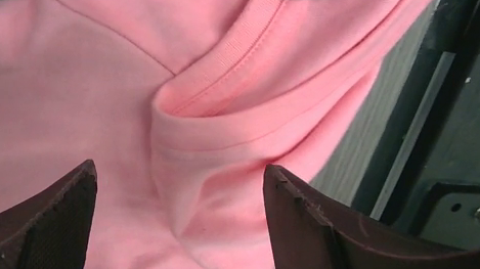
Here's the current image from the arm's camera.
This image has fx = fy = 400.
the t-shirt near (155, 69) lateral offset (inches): left 0.5
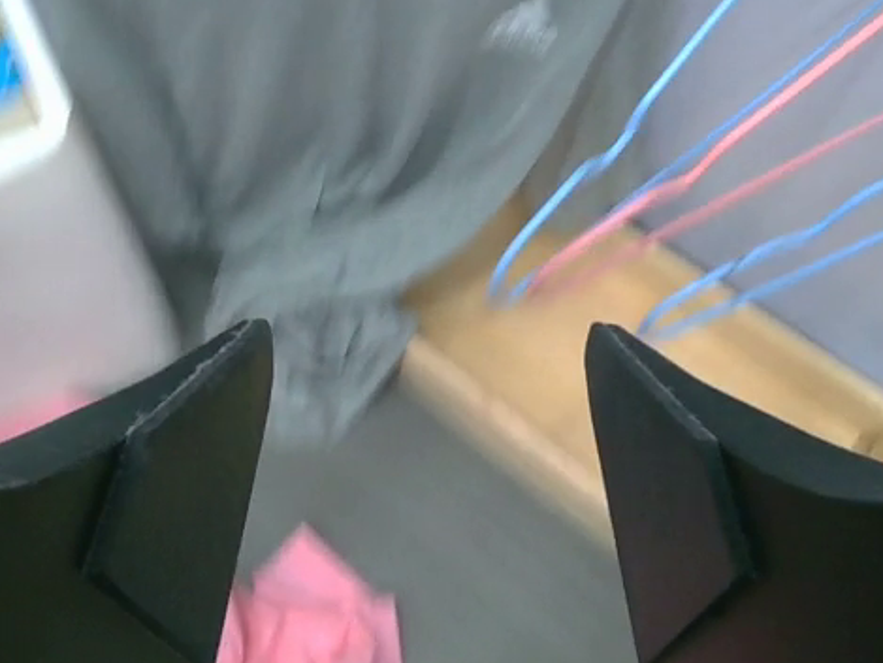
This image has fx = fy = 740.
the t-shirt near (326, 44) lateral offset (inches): left 3.0
